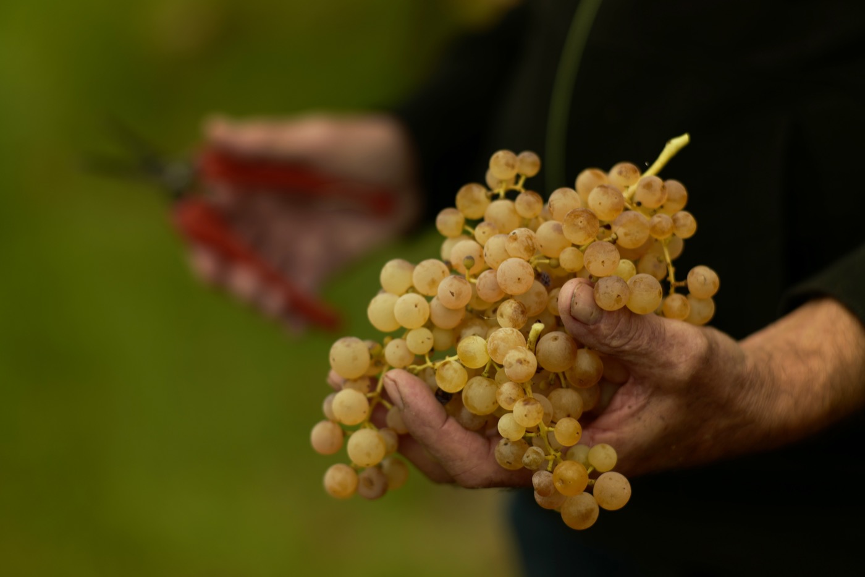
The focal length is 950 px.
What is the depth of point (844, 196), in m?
0.376
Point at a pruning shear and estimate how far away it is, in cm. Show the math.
Pixel: (240, 180)
Edges: (95, 157), (386, 216)
Apparent span = √((386 - 95)² + (216 - 157)²) = 297 px
True span ≈ 18.2 cm
Depth = focal length × true span / apparent span = 950 × 18.2 / 297 = 58.2 cm
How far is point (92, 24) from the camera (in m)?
0.773
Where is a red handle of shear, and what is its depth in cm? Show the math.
Pixel: (291, 180)
Edges: (198, 161), (393, 203)
Apparent span = √((393 - 198)² + (203 - 161)²) = 199 px
True span ≈ 12.5 cm
Depth = focal length × true span / apparent span = 950 × 12.5 / 199 = 59.7 cm
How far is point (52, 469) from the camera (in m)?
0.765
